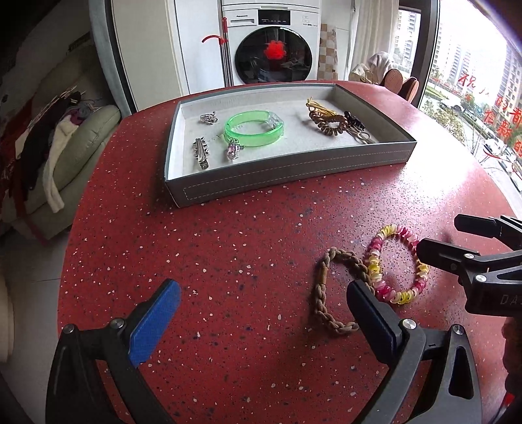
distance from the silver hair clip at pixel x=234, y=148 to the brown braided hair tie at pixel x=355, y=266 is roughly 16 centimeters
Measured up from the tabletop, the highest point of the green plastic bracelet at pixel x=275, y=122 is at 2 centimeters.
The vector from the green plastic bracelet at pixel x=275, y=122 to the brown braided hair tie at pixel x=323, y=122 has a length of 6 centimeters.
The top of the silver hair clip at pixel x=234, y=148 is 2 centimeters above the tabletop.
